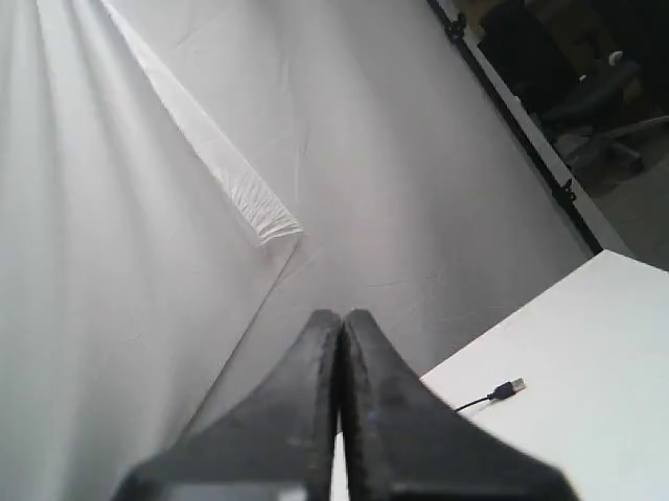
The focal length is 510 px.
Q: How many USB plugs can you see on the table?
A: Just one.
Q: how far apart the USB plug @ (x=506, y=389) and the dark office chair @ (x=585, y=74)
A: 327.6 centimeters
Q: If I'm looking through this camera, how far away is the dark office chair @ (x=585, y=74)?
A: 328.3 centimeters
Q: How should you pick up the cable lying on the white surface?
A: Grip it gently by the solid body of its plug rather than pulling on the thin cord.
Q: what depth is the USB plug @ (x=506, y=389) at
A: 55.8 centimeters
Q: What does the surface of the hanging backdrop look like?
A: It is plain and pale grey, with some soft creases and folds.
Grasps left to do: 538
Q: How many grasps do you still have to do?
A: I still have 538 grasps to do.
